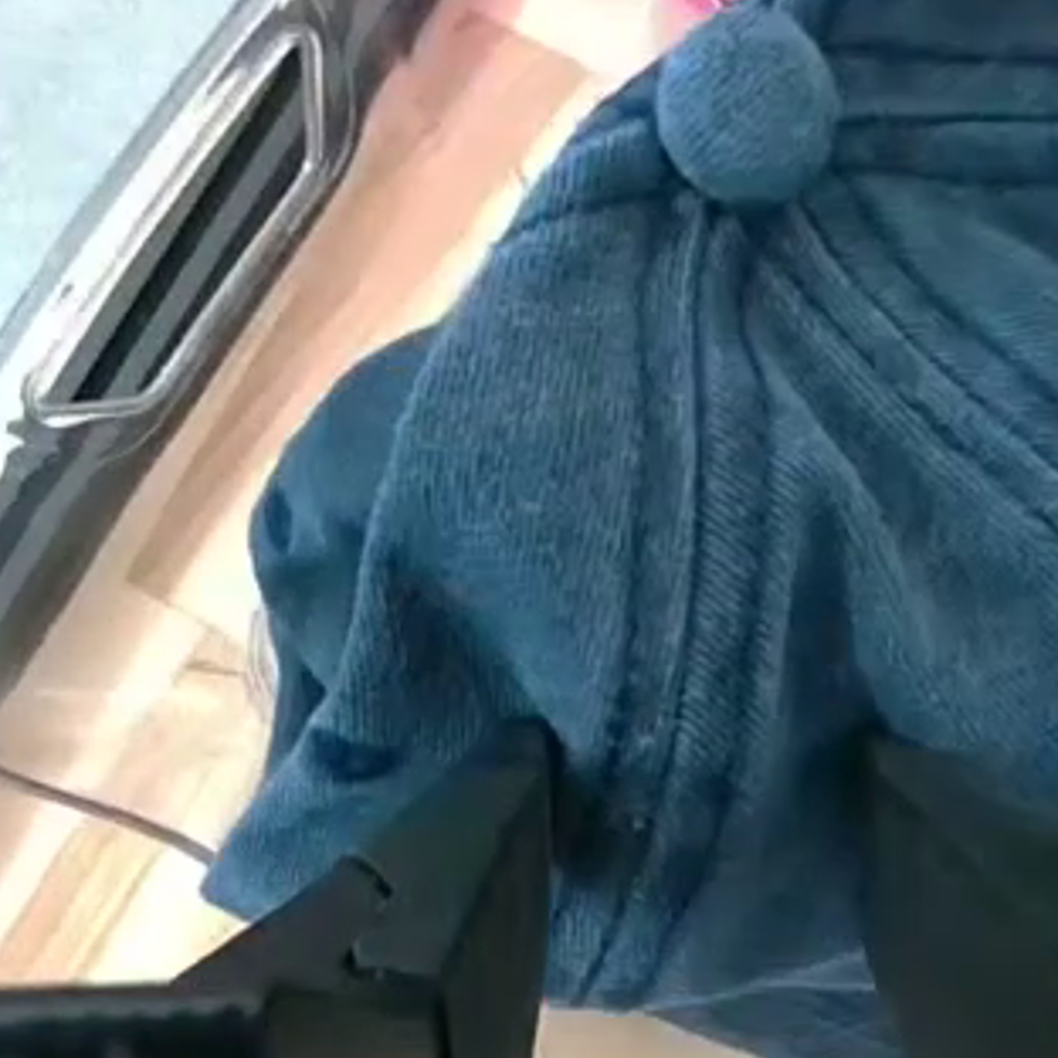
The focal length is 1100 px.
| 3D distance between the blue hat seen at (879, 432) and the top button seen at (744, 83) | 1.4 in. |
| width of the top button seen at (744, 83) in scene | 0.7 in. |
| the blue hat seen at (879, 432) depth value | 4.1 in. |
